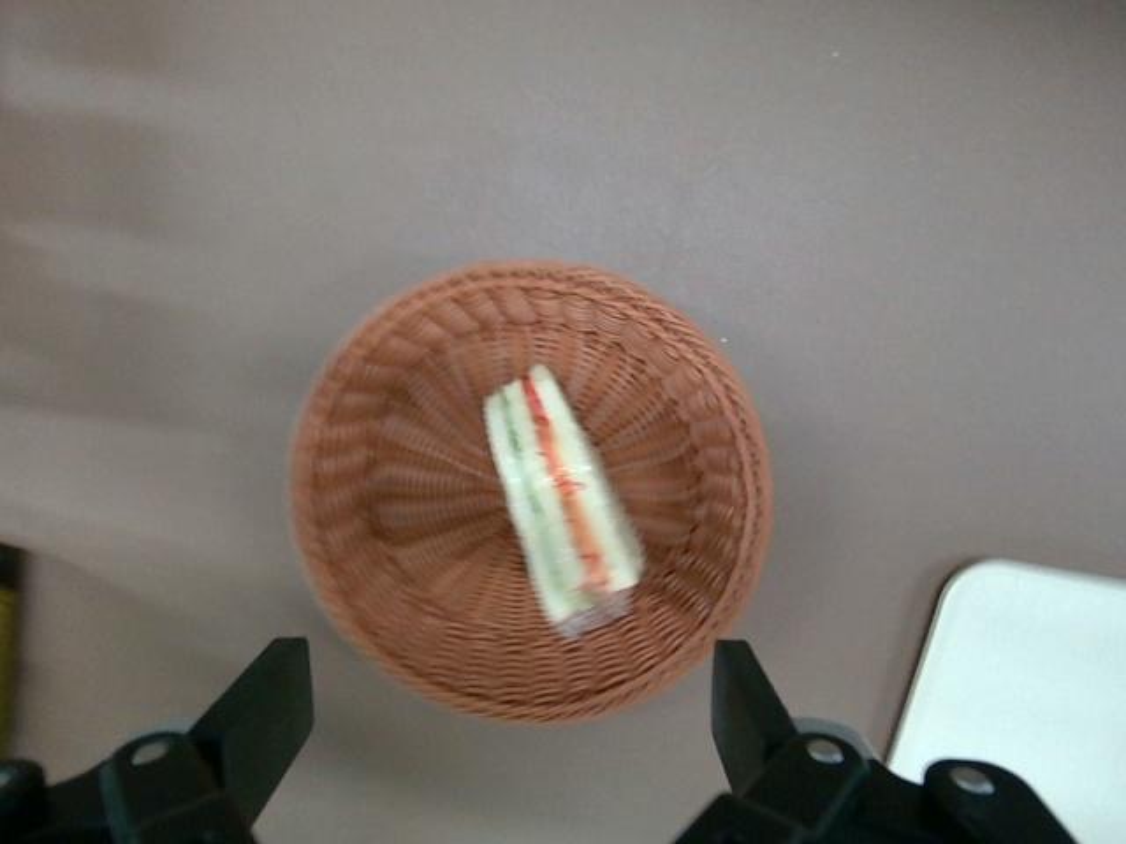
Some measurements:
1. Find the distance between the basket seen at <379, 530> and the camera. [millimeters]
It's about 465 millimeters away.
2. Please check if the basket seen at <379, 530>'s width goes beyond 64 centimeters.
No.
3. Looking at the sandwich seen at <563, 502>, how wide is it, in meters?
Somewhere near 0.058 meters.
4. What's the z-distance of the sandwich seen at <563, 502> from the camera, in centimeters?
About 36.8 centimeters from the camera.
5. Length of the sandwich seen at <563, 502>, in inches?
It's 6.1 inches long.
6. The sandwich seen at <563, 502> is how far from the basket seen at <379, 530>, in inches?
The distance is about 6.4 inches.
